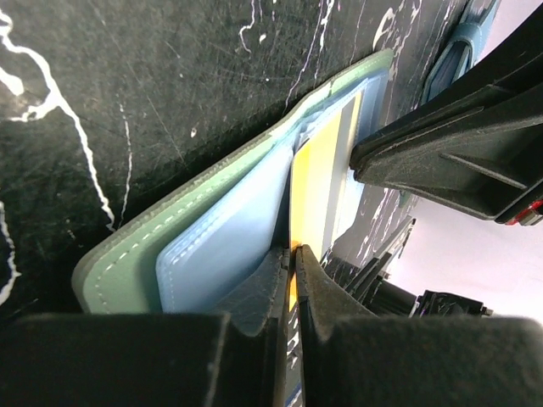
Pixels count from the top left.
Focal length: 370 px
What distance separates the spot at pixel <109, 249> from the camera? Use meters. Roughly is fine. It's roughly 0.07 meters from the lens.
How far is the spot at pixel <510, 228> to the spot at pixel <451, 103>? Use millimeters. Around 599 millimeters.
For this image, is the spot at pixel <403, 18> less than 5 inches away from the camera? no
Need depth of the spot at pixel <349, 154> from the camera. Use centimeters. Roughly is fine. About 17 centimeters from the camera.
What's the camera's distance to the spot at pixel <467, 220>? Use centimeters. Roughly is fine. Somewhere near 66 centimeters.
